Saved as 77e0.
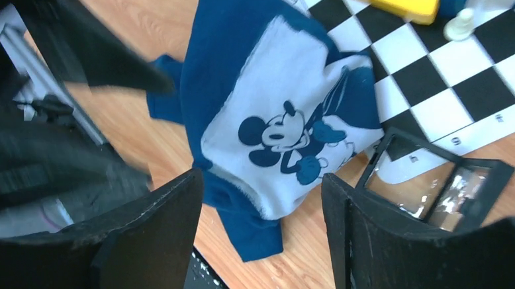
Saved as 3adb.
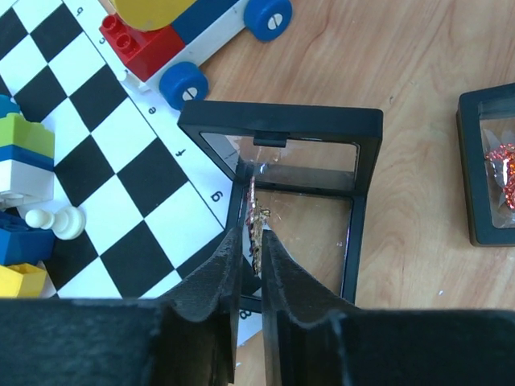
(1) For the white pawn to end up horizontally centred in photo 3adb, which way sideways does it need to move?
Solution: right
